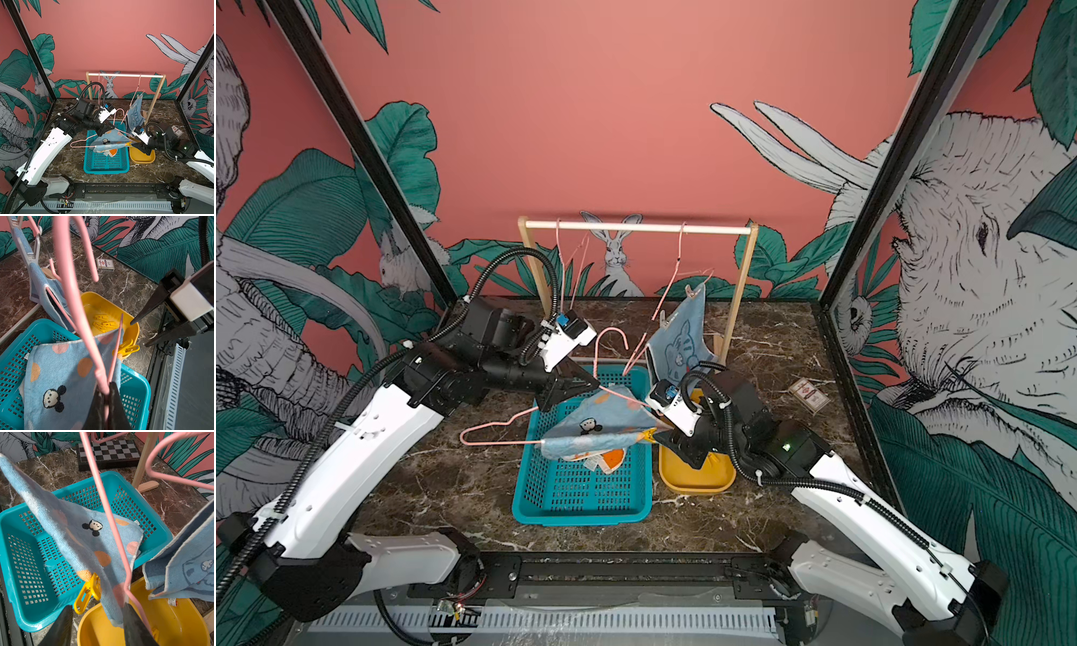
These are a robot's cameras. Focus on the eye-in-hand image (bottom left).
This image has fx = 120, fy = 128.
the spotted blue towel located at (84, 535) left-right relation to gripper: Left
the yellow tray located at (186, 626) lateral side vs the fingertips: Right
the spotted blue towel located at (84, 535) forward offset from the gripper tips along the gripper's pointing direction: 18.5cm
fingertip plane to the yellow tray located at (186, 626): 10.2cm
